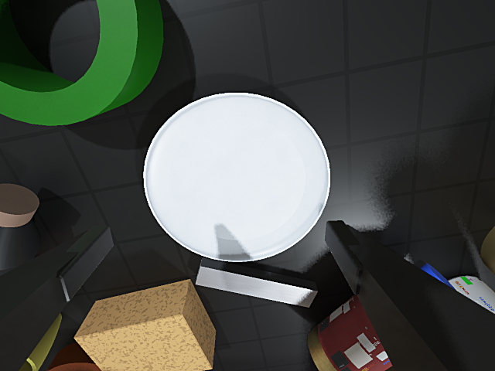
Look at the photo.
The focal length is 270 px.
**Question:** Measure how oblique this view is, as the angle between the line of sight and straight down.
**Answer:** 25°

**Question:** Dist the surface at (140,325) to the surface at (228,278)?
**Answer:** 8.3 cm

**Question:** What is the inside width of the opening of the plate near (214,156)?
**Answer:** 14.1 cm

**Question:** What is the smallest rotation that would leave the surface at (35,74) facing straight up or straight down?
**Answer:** 90°

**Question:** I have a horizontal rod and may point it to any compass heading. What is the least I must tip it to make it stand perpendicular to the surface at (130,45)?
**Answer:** 90°

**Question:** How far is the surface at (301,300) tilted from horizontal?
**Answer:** 0°

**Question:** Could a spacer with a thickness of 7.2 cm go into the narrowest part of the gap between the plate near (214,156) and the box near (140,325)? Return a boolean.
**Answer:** False

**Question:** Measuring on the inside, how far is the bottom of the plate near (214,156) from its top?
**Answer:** 0.8 cm

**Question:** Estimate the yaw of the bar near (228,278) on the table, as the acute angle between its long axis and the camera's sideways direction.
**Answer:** 17°

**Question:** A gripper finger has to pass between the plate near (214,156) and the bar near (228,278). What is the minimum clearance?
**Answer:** 1.0 cm

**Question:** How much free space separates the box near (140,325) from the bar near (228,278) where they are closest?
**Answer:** 0.8 cm

